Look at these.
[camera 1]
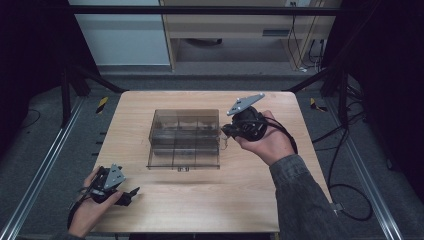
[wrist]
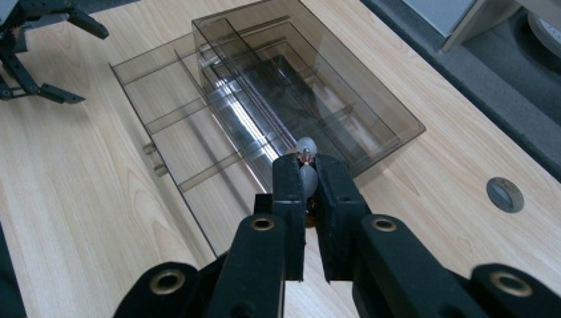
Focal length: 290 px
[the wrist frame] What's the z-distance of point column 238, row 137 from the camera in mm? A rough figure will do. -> 338 mm
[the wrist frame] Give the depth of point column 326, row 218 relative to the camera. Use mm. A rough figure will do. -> 81 mm
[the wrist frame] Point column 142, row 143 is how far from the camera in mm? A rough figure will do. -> 350 mm
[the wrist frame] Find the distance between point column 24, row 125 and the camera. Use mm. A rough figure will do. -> 343 mm
